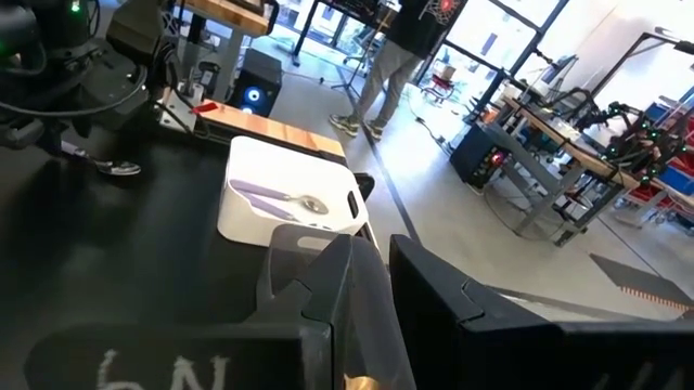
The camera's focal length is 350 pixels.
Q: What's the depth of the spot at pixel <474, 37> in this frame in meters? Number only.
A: 4.21
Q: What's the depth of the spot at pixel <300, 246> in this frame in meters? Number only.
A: 0.43
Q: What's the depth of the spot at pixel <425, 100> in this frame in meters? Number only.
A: 4.85
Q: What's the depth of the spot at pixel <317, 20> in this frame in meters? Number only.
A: 4.31
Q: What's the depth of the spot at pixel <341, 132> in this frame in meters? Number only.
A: 3.17
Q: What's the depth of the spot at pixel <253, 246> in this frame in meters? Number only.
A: 0.47
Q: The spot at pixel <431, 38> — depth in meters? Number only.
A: 2.80
